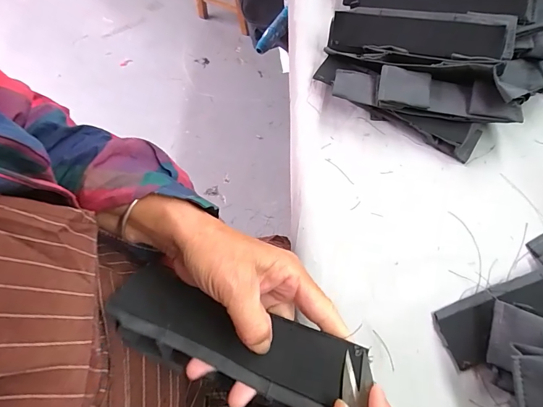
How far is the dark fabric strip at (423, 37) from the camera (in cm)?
38.8
